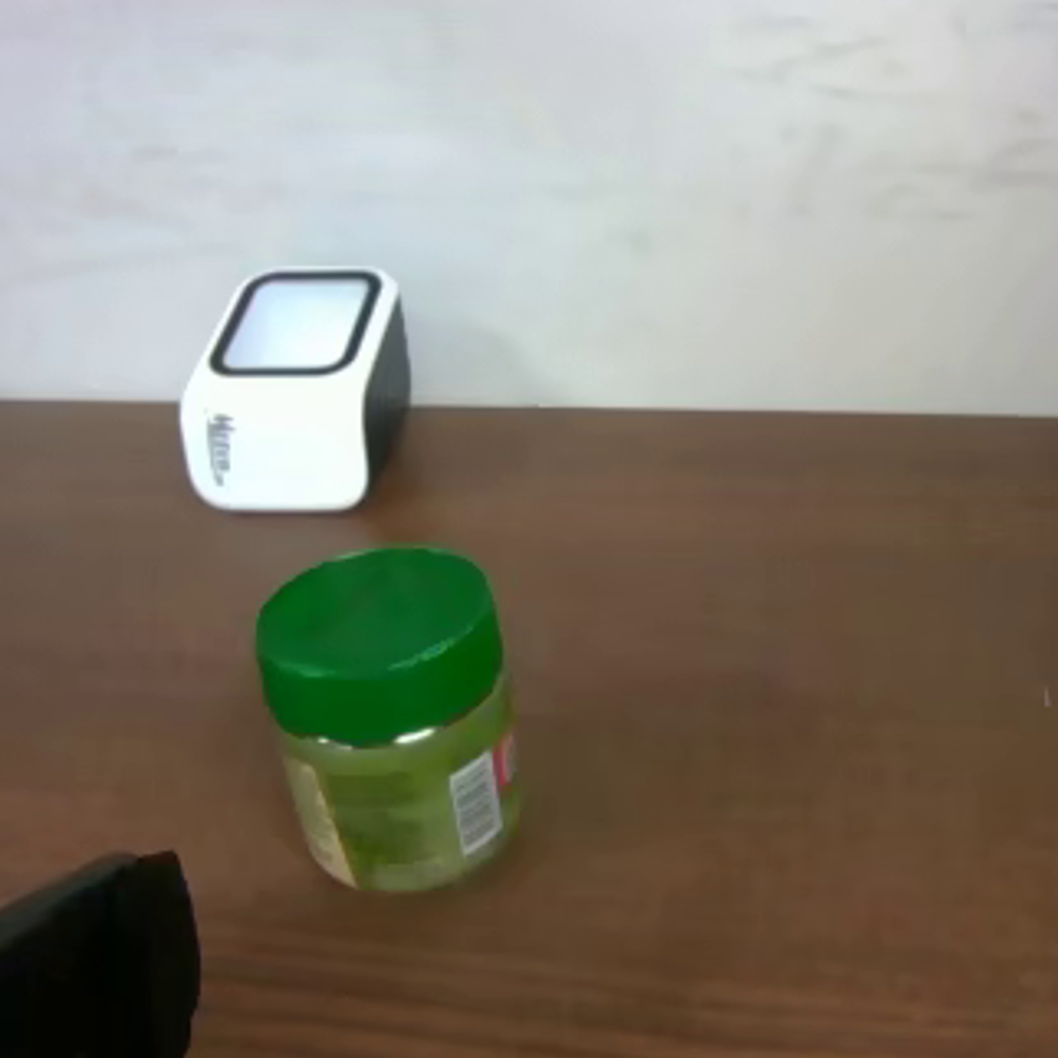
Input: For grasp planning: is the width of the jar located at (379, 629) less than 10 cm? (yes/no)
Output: Yes
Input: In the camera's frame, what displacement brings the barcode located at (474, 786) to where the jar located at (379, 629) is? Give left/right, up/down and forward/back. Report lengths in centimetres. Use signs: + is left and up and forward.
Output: (+2.3, +4.6, -1.5)
